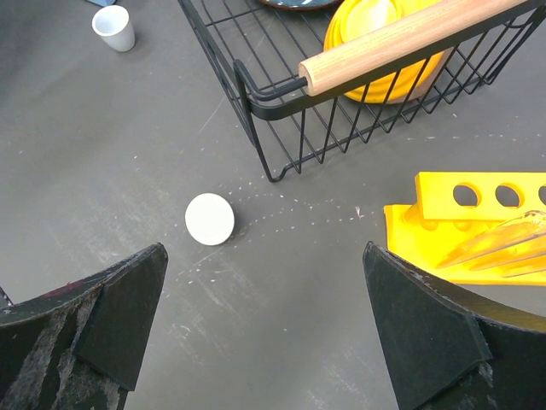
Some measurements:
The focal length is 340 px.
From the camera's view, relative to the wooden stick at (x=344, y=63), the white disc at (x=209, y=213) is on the left.
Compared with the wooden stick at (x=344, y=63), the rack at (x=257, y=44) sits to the left in the photo.
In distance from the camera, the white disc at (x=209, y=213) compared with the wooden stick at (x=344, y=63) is farther.
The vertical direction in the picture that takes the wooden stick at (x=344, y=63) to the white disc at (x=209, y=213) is down.
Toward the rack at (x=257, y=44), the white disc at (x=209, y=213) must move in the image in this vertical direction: up.
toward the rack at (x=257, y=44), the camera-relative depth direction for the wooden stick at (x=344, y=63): farther
